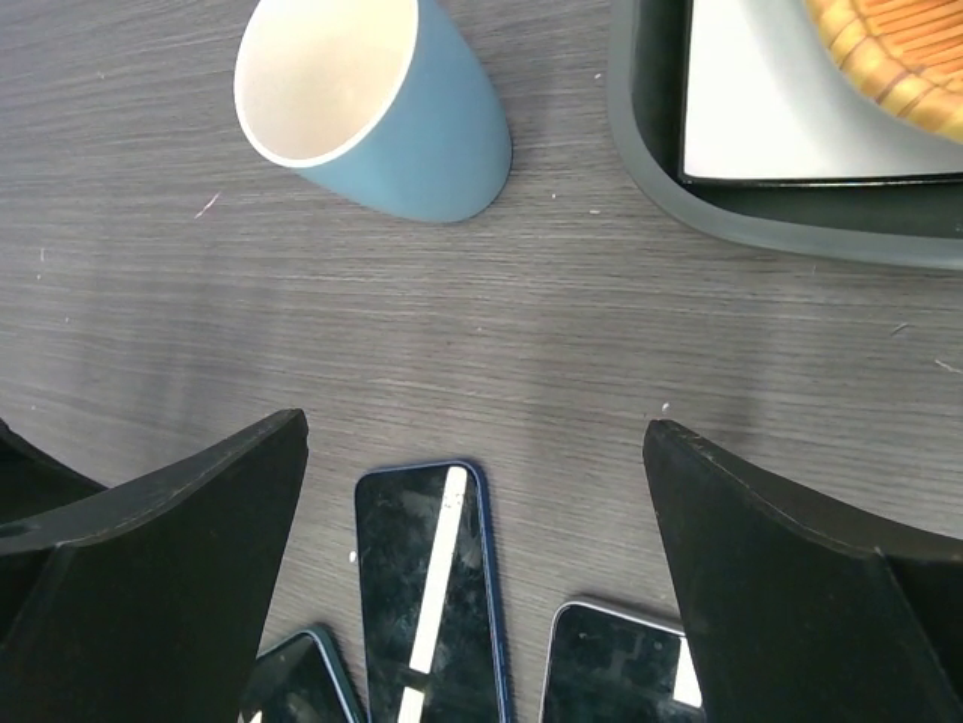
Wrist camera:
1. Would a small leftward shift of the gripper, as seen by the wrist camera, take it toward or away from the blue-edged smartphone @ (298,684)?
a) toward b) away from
a
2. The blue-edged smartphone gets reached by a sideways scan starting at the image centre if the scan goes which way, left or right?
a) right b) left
b
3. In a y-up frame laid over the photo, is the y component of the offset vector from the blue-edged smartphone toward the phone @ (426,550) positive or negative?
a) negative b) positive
b
